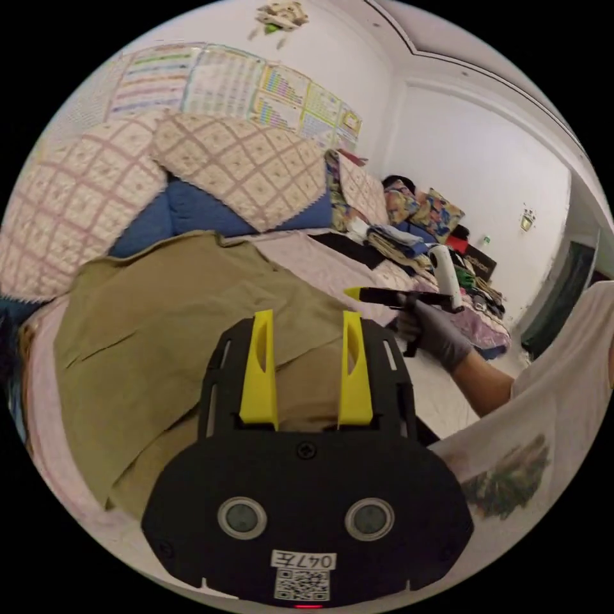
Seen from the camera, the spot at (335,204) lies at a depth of 224.6 cm.
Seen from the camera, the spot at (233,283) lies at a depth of 86.5 cm.
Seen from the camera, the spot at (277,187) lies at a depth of 140.9 cm.
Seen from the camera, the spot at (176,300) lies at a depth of 66.9 cm.
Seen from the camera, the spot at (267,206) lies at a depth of 140.4 cm.
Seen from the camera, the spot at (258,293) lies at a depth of 83.1 cm.
